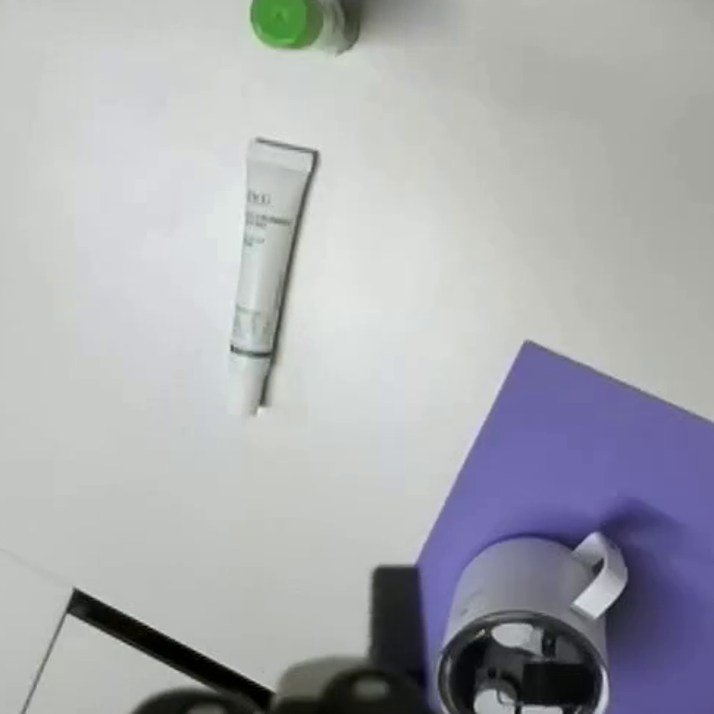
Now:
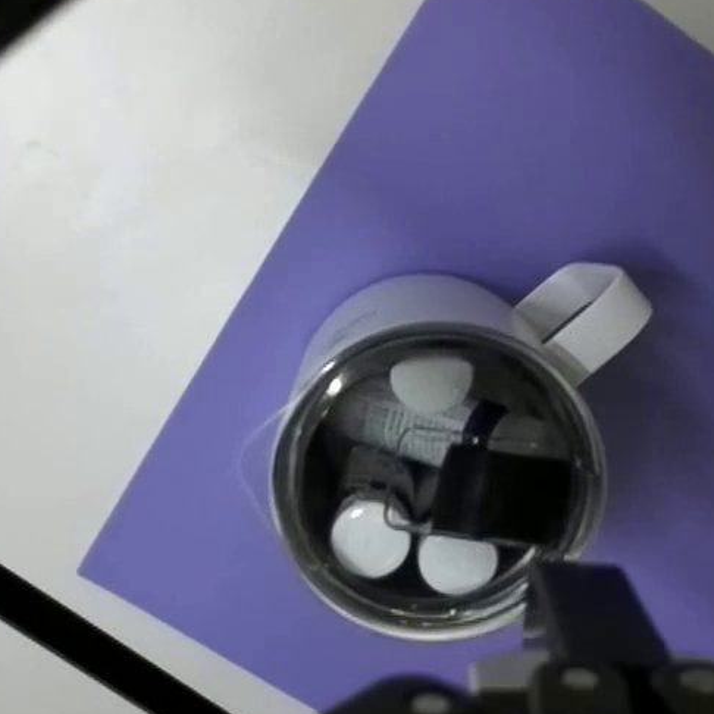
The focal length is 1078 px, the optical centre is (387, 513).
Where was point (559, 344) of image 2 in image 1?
[579, 605]
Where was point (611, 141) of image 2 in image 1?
[617, 453]
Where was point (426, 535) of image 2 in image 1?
[522, 705]
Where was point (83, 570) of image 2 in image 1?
hidden
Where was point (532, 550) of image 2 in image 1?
[578, 709]
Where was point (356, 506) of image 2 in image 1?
[484, 691]
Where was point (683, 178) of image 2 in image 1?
[663, 467]
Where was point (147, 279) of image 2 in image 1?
[366, 551]
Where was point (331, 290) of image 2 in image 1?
[468, 547]
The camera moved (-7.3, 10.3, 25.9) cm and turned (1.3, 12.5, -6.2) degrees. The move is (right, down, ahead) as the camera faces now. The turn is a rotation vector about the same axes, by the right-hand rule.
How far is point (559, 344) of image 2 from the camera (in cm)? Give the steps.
Match in image 1: (579, 605)
Lens distortion: small
Corrected for the turn = (579, 605) rotated by (-1.3, -12.5, 6.2) degrees = (330, 636)
Disparity in y = 636 − 344 = 292 px
Pixels from centre = 636 − 513 = 123 px
Depth = (focal length × move down − pixels from centre × move ahead) / disparity = (1078 × 10.3 − 123 × 25.9) / 292 = (11103.4 − 3185.7) / 292 = 7917.7 / 292 = 27.1 cm
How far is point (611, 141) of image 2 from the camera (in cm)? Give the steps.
Match in image 1: (617, 453)
Lens distortion: small
Corrected for the turn = (617, 453) rotated by (-1.3, -12.5, 6.2) degrees = (382, 491)
Disparity in y = 491 − 141 = 350 px
Pixels from centre = 491 − 513 = -22 px
Depth = (focal length × move down − pixels from centre × move ahead) / disparity = (1078 × 10.3 − (-22) × 25.9) / 350 = (11103.4 − (-569.8)) / 350 = 11673.2 / 350 = 33.4 cm
